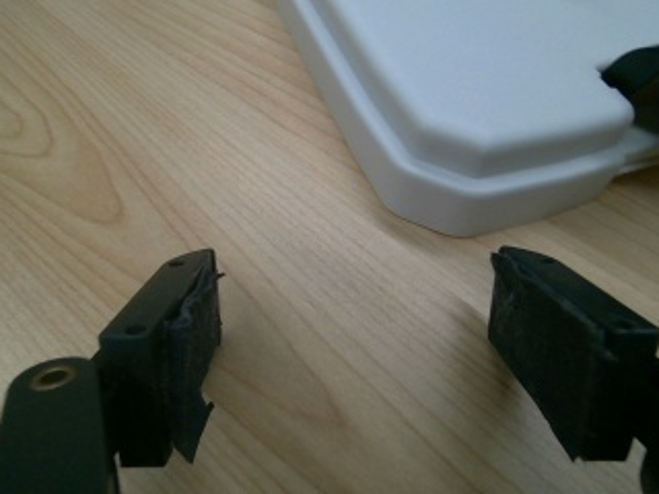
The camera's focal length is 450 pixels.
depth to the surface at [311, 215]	5 inches.
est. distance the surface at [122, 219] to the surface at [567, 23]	5 inches.
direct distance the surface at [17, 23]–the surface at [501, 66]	7 inches.
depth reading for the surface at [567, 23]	5 inches.
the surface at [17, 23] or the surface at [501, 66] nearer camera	The surface at [501, 66].
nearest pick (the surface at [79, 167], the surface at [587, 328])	The surface at [587, 328].
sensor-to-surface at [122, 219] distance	5 inches.
